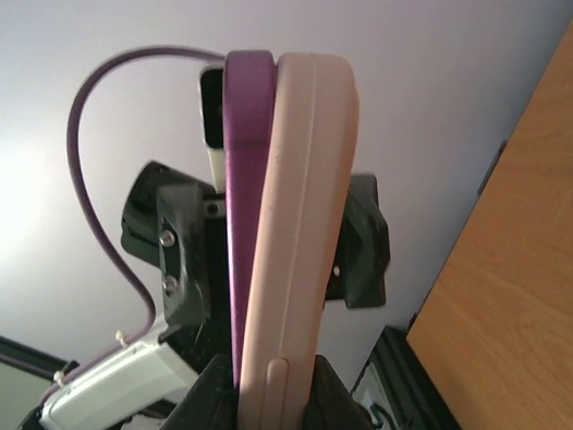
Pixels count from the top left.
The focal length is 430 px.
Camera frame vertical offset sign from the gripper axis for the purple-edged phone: up
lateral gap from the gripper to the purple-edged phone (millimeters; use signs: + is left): +4
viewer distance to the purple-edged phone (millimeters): 70
